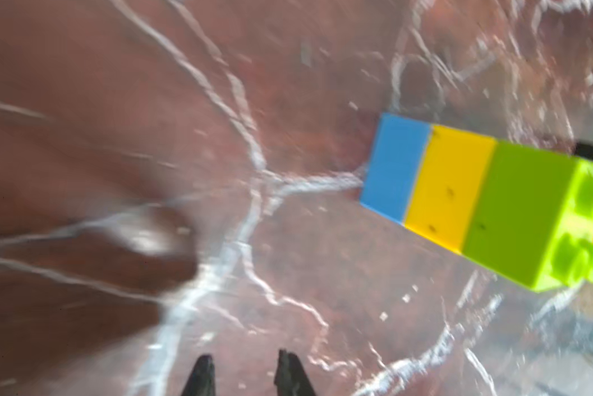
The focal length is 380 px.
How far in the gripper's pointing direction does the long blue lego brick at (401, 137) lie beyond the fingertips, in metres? 0.053m
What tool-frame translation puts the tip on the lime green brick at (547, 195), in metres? right by 0.074m, then up by 0.039m, then forward by 0.015m
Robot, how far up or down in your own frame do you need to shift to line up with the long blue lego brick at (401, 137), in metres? up by 0.036m
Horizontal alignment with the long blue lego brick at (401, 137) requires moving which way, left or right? right
